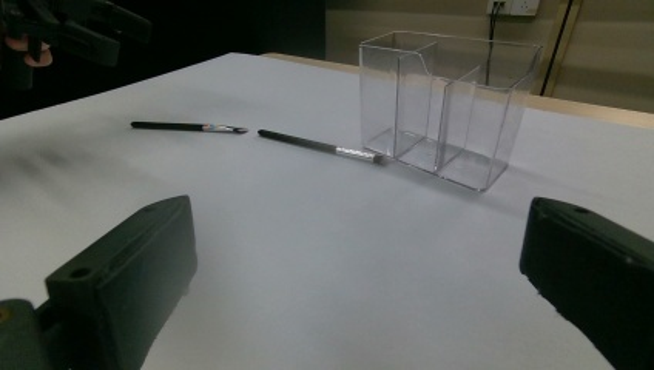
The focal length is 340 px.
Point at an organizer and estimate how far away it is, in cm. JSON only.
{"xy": [446, 84], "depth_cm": 24.4}
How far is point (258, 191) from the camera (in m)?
0.291
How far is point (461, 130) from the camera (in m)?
0.253
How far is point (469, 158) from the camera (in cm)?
25.9
